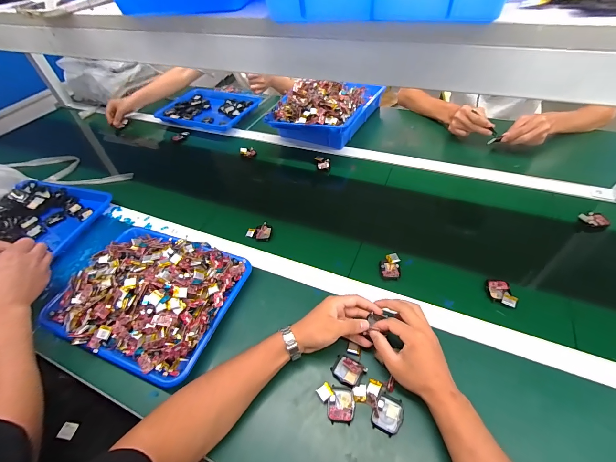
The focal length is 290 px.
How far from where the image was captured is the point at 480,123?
29.94 inches

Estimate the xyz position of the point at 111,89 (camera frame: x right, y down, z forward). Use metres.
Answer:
(-0.707, -0.510, 1.058)

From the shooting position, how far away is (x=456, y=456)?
0.342m

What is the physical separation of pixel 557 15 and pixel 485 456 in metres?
0.433

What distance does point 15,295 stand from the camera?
18.16 inches

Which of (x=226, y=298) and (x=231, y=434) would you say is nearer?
(x=231, y=434)

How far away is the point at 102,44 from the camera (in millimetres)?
414

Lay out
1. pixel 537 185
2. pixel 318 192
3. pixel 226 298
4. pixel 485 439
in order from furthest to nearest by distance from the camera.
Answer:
pixel 318 192 → pixel 537 185 → pixel 226 298 → pixel 485 439

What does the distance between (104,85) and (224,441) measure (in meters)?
1.202

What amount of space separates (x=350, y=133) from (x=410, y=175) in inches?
8.27

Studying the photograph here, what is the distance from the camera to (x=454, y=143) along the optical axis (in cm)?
86.2

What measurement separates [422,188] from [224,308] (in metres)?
0.607

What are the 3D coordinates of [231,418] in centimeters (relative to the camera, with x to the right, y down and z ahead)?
(-10.4, 25.5, 40.1)

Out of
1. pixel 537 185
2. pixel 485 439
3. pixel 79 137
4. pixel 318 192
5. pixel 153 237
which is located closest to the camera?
pixel 485 439

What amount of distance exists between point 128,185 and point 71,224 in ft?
0.532

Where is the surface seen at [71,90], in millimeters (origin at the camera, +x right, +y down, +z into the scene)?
(-949, -565, 1185)

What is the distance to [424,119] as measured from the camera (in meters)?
0.949

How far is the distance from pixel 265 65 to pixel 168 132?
89.5cm

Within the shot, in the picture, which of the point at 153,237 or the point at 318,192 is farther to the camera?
the point at 318,192

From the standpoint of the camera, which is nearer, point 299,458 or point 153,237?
point 299,458

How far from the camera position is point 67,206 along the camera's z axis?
753 mm

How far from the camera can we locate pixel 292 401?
43.2cm

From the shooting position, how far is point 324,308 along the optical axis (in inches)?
17.80
